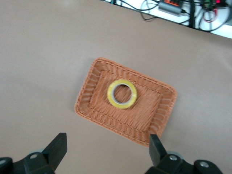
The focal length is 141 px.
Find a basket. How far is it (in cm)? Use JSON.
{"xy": [98, 109], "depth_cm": 60.0}
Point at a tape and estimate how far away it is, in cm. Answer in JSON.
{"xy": [123, 105], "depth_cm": 56.1}
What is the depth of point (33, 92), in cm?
62.6
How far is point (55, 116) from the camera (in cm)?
61.5
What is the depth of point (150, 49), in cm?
59.6
